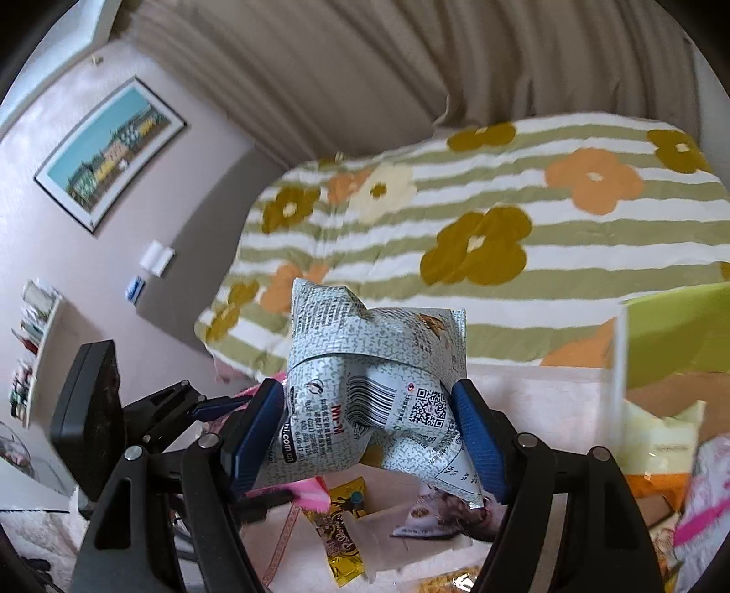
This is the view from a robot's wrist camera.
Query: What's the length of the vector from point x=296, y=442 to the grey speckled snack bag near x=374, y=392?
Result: 3.3 centimeters
